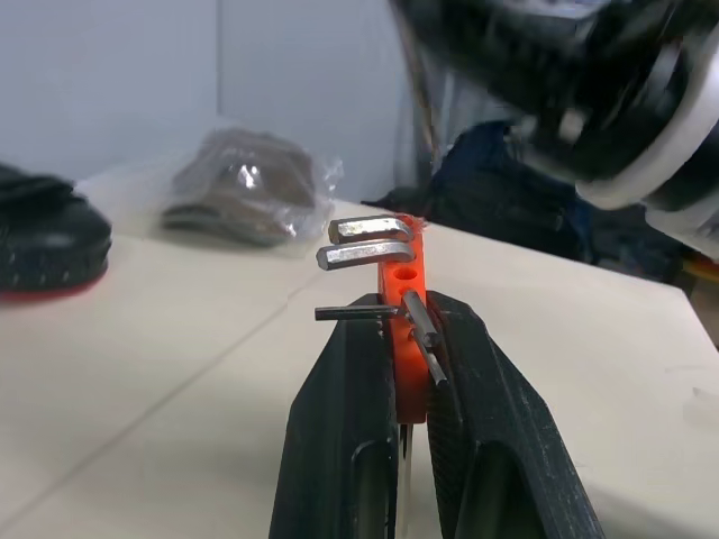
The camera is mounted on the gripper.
> The orange holder at x=407, y=280 is how far from the camera? In cm, please. Format: JSON
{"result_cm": 8.8}
> So how far away from us is pixel x=365, y=225 in this picture? In cm, please. Format: JSON
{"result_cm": 8.6}
> Of pixel x=38, y=284 and pixel x=400, y=390, which lies nearer to the camera? Format: JSON
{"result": "pixel x=400, y=390"}
> depth check: pixel x=208, y=383 vs pixel x=223, y=220, which is farther
Format: JSON
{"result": "pixel x=223, y=220"}
> How far from the camera would you say pixel x=544, y=60 is? In cm, please. Format: JSON
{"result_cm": 12.4}
> does the camera sit more than 10 centimeters from pixel x=701, y=198
Format: JSON
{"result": true}
